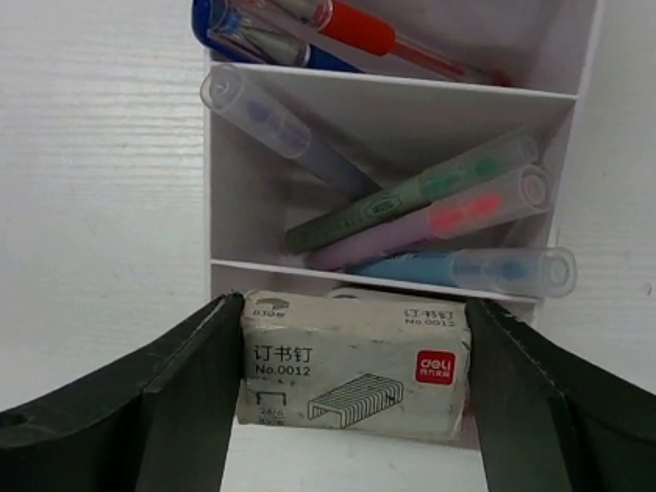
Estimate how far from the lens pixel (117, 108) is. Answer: Close to 11.0 in.
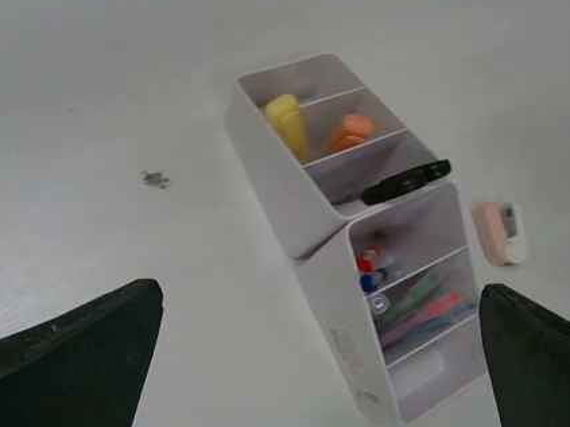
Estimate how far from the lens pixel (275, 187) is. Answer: Close to 16.4 in.
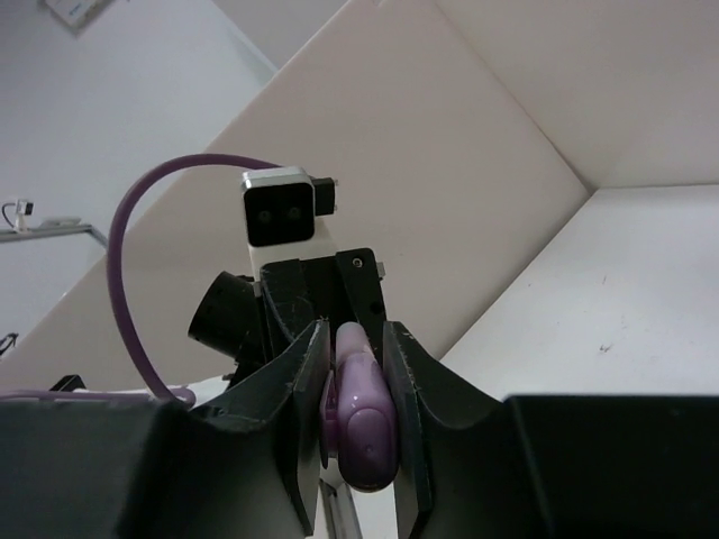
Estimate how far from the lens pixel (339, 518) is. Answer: Close to 28.3 in.
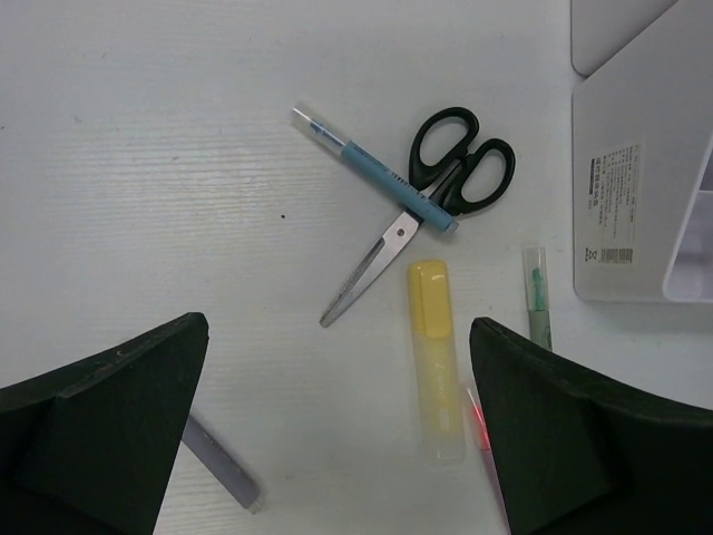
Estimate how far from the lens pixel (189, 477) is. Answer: Close to 9.5 in.
